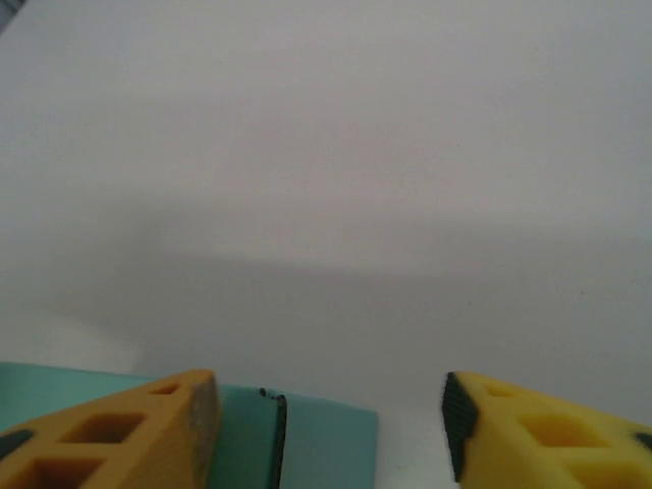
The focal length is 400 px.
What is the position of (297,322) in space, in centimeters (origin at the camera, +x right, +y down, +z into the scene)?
(-1.6, 4.3, 21.8)

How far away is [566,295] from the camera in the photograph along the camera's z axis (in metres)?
0.18

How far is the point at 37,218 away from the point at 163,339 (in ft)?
0.64

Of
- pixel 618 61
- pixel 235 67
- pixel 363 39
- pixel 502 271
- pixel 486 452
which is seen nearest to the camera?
pixel 486 452

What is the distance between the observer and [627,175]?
19.5cm

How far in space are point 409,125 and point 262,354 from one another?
0.540 feet

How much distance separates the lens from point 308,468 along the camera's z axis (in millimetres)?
177

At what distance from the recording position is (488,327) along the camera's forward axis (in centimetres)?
18.5

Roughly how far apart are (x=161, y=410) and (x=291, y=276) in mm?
160

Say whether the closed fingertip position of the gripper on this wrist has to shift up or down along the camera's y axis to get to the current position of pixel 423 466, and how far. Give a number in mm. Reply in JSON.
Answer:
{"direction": "down", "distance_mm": 60}

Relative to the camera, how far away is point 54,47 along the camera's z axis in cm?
47.9

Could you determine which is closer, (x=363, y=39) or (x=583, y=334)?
(x=583, y=334)

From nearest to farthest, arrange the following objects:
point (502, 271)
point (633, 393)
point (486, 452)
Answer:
point (486, 452)
point (633, 393)
point (502, 271)

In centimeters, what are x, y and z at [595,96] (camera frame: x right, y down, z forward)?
(14.9, -8.2, 21.9)

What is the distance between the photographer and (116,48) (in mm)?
427

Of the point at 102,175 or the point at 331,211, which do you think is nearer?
the point at 331,211

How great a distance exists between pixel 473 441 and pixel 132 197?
11.94 inches

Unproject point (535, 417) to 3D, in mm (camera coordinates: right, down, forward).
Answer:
(37, 31, 71)

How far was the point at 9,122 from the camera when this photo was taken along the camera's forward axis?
43.2cm

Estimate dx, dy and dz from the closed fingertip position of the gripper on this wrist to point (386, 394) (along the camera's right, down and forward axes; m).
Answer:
(0.027, 0.035, 0.093)

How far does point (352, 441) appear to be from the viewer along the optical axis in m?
0.18

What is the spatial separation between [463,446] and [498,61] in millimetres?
245

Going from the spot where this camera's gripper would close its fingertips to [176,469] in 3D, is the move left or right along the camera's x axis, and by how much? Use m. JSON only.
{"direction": "left", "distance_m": 0.029}

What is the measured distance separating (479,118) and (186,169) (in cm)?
20.9

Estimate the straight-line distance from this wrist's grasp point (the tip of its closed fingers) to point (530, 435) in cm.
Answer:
4.2

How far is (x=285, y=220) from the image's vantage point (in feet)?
0.82

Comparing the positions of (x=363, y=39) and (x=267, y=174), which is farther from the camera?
(x=363, y=39)
